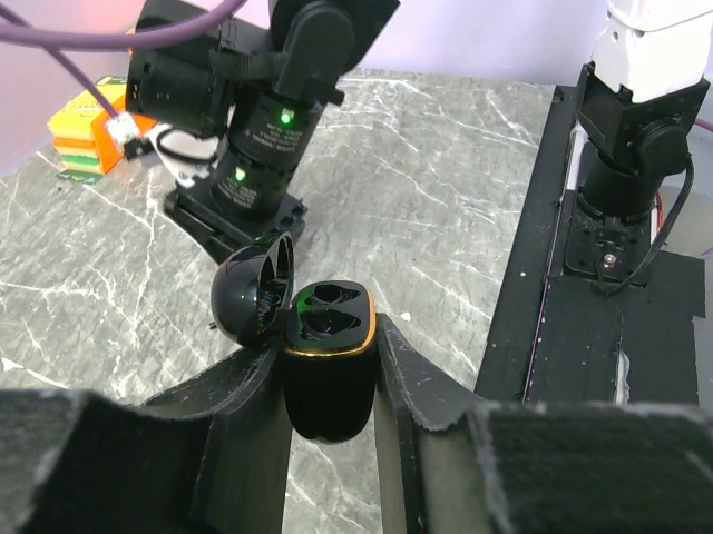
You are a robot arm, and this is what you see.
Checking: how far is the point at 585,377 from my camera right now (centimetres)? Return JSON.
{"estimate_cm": 33.8}
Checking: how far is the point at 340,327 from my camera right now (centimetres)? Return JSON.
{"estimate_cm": 12.2}
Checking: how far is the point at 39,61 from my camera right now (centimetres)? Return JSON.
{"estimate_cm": 63.9}
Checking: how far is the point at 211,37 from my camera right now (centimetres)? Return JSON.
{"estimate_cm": 24.6}
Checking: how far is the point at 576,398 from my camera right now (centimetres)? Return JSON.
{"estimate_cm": 33.0}
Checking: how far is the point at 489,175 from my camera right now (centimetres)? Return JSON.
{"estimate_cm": 50.2}
